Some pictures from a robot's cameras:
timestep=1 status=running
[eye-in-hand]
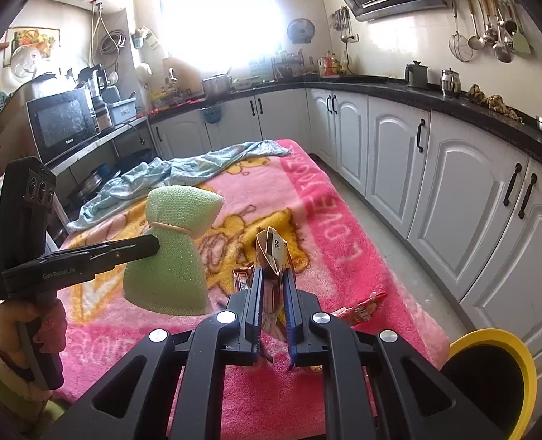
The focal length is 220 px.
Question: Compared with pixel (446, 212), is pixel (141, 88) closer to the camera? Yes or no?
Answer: No.

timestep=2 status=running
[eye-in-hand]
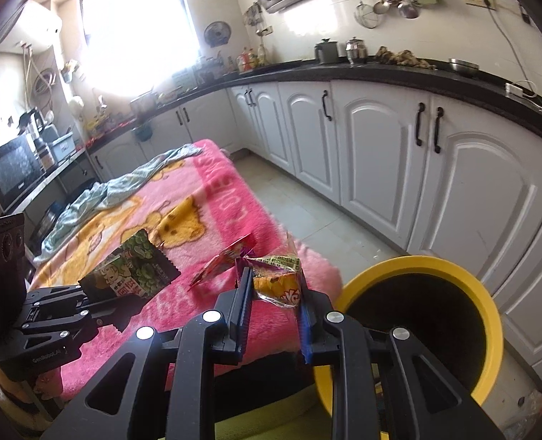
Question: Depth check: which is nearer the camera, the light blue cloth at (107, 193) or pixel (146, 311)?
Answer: Pixel (146, 311).

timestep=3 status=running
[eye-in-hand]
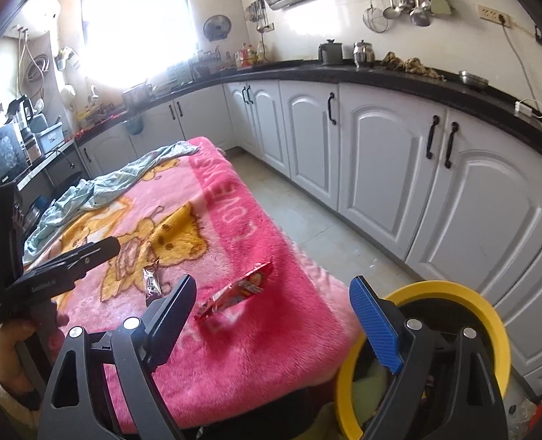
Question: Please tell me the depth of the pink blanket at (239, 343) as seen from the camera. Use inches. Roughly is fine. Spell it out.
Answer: Eight inches.

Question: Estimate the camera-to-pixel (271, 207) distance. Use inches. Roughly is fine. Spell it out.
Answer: Fifty-one inches.

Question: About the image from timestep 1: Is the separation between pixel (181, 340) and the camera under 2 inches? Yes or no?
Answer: No.

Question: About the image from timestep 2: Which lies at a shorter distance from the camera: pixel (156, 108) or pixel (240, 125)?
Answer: Pixel (156, 108).

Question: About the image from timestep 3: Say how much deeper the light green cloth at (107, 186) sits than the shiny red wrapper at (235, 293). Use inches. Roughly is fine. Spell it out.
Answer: Thirteen inches.

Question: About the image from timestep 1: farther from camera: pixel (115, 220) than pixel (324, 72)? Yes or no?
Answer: No.

